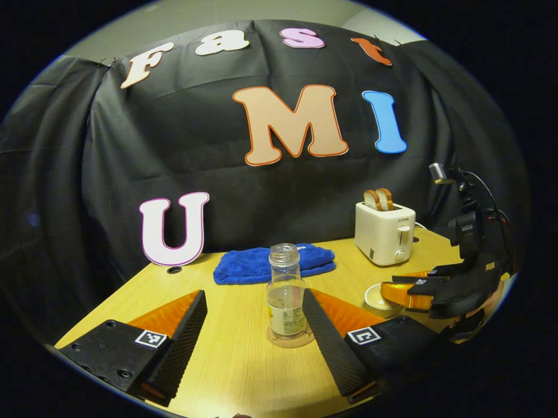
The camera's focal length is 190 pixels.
How much further from the camera does the point at 116,251 appear to be than the round coaster at 295,342 (cm)? -> 31.8 centimetres
How much further from the camera does the point at 318,237 appear to be than the point at 335,136 (cm)? -> 8.8 centimetres
How much further from the camera does the point at 103,234 appear to be than the point at 276,295 (cm)? -> 27.9 centimetres
How much further from the camera does the point at 408,213 appear to be than the point at 136,311 (cm)? -> 13.1 centimetres
From the point at 103,234, how far is the point at 136,311 (cm)? -> 46.9 centimetres
